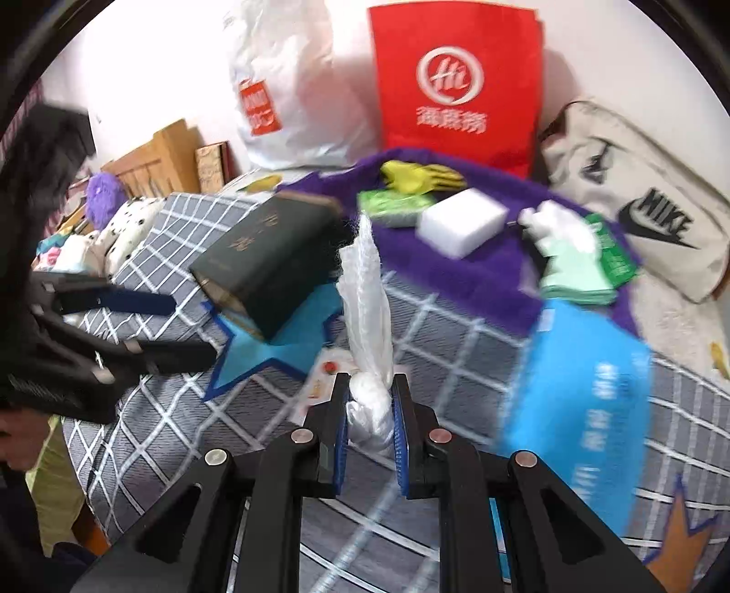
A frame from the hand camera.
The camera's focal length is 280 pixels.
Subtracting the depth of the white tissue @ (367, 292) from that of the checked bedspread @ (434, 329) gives 0.09 meters.
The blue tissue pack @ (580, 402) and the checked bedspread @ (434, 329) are 0.12 meters apart.
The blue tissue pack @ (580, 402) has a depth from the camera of 0.10 meters.
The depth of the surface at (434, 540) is 0.12 meters.
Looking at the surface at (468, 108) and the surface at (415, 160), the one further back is the surface at (415, 160).
